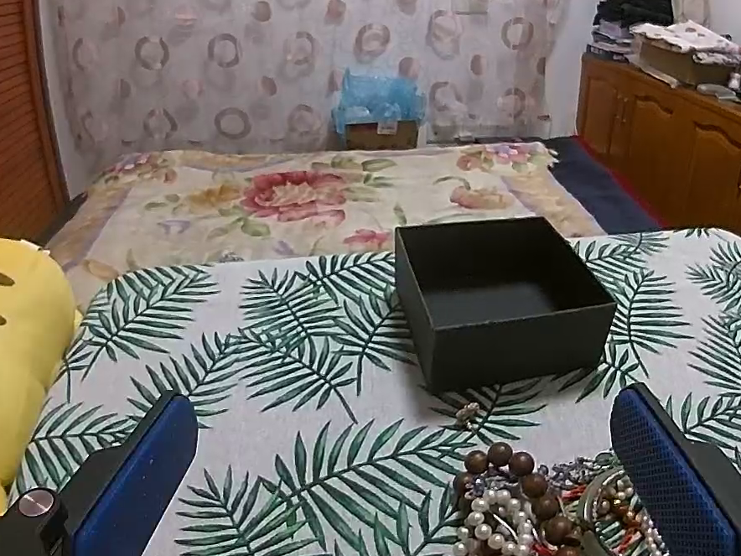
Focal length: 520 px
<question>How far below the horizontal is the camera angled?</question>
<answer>34 deg</answer>
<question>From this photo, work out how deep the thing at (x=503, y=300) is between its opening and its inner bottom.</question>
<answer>54 mm</answer>
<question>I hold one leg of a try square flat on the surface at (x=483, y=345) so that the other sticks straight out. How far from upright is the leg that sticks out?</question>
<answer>90 deg</answer>
